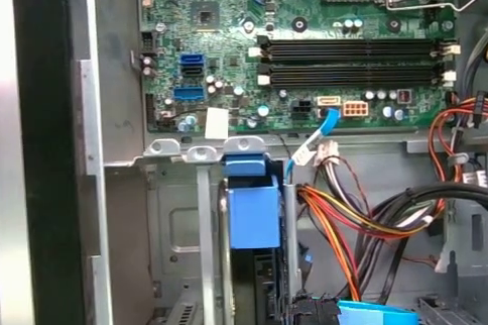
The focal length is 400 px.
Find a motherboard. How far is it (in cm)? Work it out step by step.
Pixel: (269, 26)
Edge pixels: (140, 30), (453, 27)
Size in pixels = sqrt((453 - 140)**2 + (30 - 27)**2) = 313 px
Real size ~ 24.6 cm
Depth = focal length * real size / size in pixels = 400 * 24.6 / 313 = 31.4 cm
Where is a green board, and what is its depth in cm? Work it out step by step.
Pixel: (207, 20)
Edge pixels: (141, 29), (453, 24)
Size in pixels = sqrt((453 - 141)**2 + (29 - 24)**2) = 312 px
Real size ~ 24.5 cm
Depth = focal length * real size / size in pixels = 400 * 24.5 / 312 = 31.4 cm
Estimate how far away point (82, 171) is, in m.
0.153
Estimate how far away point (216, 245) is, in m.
0.179
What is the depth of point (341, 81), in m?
0.309
